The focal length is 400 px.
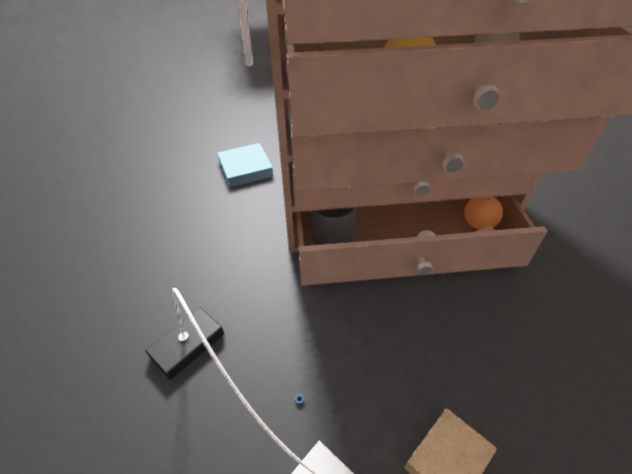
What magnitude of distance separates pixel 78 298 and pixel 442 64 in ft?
2.413

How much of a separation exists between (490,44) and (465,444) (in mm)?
505

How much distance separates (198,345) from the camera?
66.0 cm

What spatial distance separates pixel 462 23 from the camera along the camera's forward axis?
1.334 feet

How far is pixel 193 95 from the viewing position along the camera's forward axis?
131.4cm

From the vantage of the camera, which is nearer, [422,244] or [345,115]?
[345,115]

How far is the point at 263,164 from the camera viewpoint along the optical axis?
3.277ft

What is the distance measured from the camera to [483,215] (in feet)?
2.643

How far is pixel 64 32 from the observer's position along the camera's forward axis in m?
1.723

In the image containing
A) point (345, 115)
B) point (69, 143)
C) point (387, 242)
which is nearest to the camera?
point (345, 115)

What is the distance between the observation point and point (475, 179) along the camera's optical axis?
0.724 m

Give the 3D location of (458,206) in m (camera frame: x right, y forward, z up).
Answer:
(0.320, 0.902, 0.068)

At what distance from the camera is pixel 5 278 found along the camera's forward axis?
795 mm

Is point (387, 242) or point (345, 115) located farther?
point (387, 242)

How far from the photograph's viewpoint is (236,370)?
0.657 meters

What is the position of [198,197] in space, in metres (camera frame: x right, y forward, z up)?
(-0.279, 0.960, 0.096)

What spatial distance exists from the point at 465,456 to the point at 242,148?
32.66 inches

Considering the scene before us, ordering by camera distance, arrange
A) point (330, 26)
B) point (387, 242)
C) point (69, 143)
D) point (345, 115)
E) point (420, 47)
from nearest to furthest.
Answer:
point (330, 26) < point (420, 47) < point (345, 115) < point (387, 242) < point (69, 143)

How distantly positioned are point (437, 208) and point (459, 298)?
23.2cm

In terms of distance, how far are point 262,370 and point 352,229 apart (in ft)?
1.044

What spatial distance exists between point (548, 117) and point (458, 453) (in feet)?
1.495

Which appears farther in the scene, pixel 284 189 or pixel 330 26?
pixel 284 189

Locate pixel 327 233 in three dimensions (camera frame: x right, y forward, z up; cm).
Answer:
(2.2, 78.4, 0.7)
